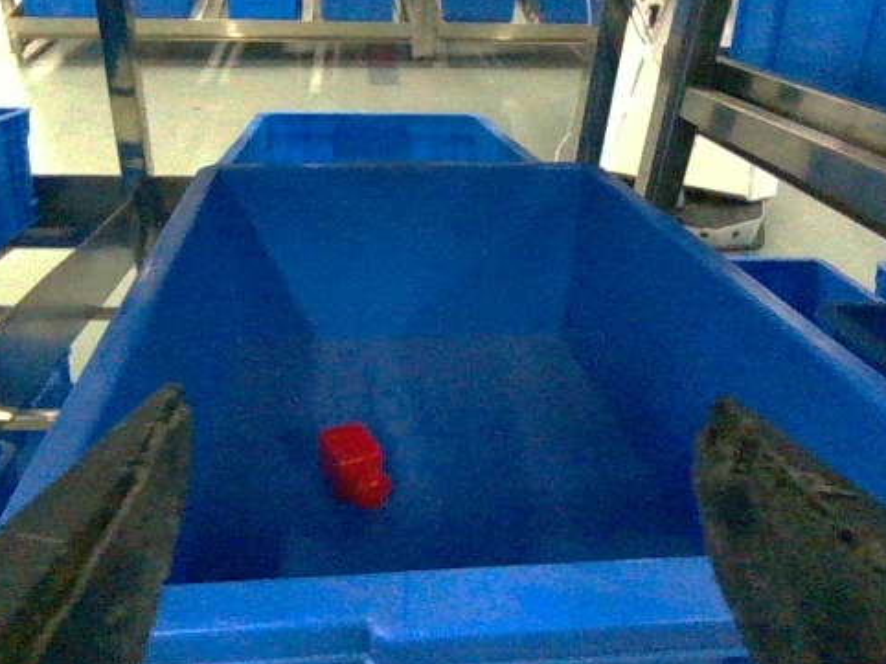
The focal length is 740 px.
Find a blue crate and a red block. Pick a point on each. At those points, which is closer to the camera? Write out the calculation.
Blue crate: at (806, 398), depth: about 35.1 cm
Red block: at (353, 464), depth: about 47.7 cm
Compare the depths: 35.1 < 47.7
Closer: blue crate
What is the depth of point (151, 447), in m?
0.084
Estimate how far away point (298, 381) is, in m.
0.626
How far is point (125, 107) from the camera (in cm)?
100.7
